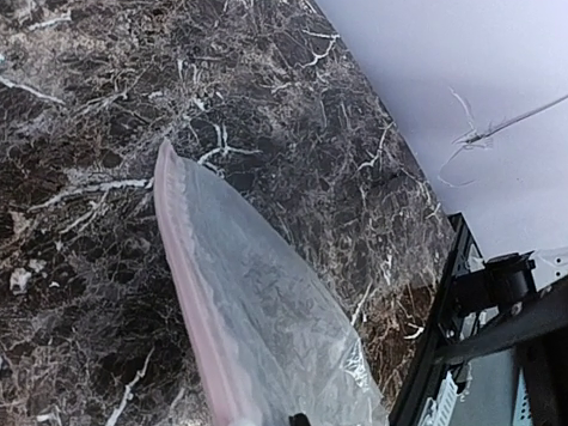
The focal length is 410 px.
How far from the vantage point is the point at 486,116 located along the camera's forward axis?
66.1 centimetres

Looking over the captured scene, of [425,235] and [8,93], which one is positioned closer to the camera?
[8,93]

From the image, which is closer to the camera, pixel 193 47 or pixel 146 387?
pixel 146 387

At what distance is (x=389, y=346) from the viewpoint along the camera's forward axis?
44.4 centimetres

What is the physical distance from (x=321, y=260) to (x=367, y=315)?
0.088 meters

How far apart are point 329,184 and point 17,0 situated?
1.211 ft

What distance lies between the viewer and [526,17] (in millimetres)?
542

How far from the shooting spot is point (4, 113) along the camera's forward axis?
227mm

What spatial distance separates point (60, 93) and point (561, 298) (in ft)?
1.073

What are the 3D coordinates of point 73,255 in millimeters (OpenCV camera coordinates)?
(-134, 27, 237)

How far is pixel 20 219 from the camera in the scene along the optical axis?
218 mm

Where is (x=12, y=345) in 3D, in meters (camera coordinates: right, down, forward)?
(-0.155, 0.075, 0.190)

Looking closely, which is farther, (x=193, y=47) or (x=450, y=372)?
(x=450, y=372)

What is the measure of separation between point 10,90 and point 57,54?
0.054m

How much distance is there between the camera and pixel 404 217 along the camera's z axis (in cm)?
57.7

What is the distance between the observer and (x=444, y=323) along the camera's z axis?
0.539 metres

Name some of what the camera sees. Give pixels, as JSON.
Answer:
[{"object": "zipper", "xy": [189, 285]}]

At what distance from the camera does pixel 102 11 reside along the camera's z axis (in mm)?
314
